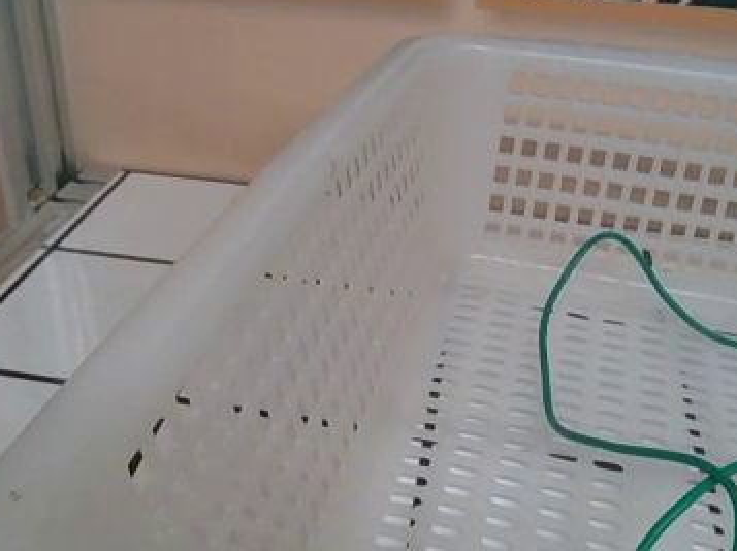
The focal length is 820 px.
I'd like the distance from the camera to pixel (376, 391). 12.1 inches
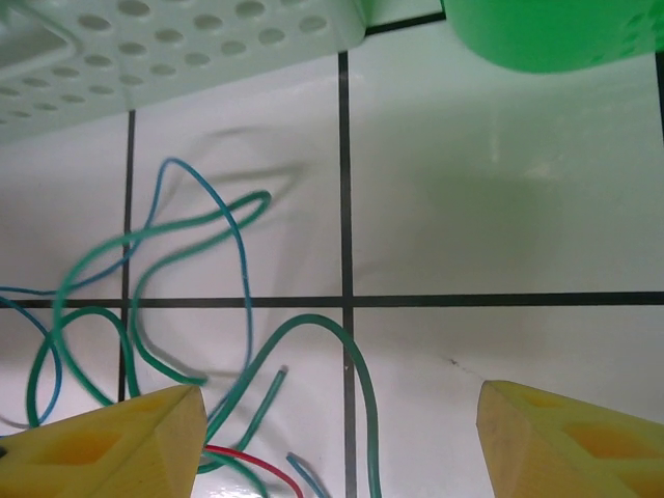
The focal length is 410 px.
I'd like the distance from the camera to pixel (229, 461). 5.9 inches
